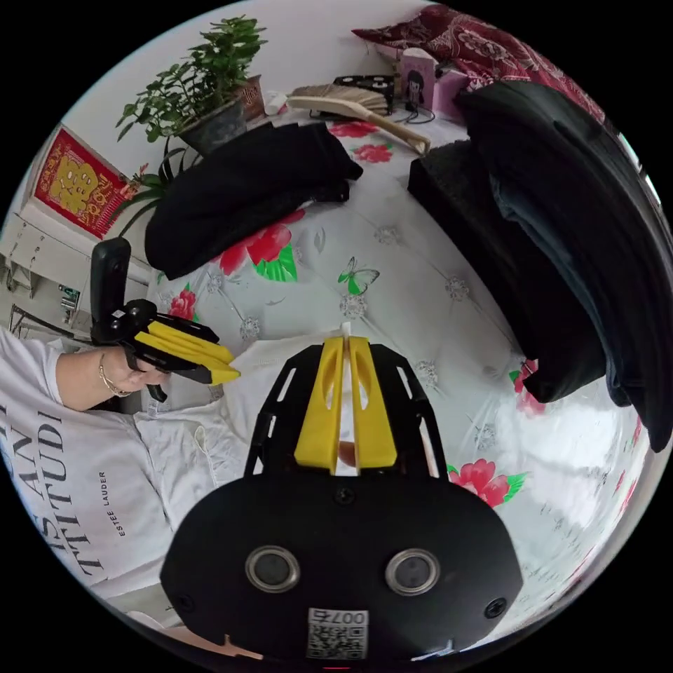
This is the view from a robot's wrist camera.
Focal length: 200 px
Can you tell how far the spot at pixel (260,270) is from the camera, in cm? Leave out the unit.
27.8

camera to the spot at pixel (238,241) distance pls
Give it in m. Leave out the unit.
0.291

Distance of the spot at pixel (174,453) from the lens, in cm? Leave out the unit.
25.5

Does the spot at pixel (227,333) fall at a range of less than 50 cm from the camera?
yes

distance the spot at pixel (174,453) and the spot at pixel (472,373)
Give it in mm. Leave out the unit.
489

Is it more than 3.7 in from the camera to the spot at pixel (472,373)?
yes

